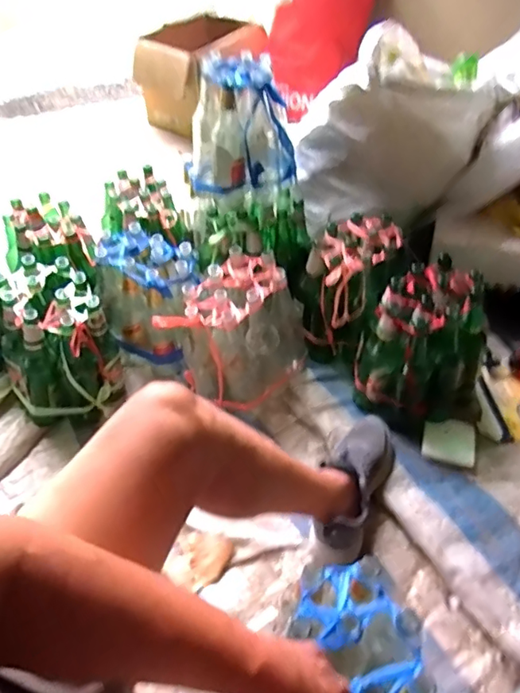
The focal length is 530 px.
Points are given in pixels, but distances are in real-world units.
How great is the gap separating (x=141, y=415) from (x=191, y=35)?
6.563ft

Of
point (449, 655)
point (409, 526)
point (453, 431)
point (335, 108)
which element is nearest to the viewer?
point (449, 655)

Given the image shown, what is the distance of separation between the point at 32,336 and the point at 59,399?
15.8 centimetres

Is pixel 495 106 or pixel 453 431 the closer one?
pixel 453 431

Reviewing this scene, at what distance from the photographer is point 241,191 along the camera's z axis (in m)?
1.18

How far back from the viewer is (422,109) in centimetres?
112.8

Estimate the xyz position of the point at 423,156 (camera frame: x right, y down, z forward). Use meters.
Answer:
(0.373, -0.434, 1.210)

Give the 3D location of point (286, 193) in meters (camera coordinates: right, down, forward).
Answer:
(0.062, -0.355, 1.232)

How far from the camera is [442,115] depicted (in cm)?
114.5

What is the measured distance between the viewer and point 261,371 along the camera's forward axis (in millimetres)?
1075

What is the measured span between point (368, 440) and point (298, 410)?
17.0 cm

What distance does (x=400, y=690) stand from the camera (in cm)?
57.1

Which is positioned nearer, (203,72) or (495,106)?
(203,72)

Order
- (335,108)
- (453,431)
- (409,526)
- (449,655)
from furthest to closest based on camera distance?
(335,108) → (453,431) → (409,526) → (449,655)

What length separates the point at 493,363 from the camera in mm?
1175

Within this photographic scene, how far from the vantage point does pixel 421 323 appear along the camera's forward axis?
3.045ft

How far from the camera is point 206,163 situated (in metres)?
1.23

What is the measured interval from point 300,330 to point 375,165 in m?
0.45

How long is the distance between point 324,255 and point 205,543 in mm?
600

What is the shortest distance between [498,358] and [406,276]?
0.33 meters

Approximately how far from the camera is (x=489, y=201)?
1.24m

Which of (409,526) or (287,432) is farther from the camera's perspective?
(287,432)

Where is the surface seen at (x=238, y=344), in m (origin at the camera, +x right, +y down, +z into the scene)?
(-0.041, -0.004, 1.029)
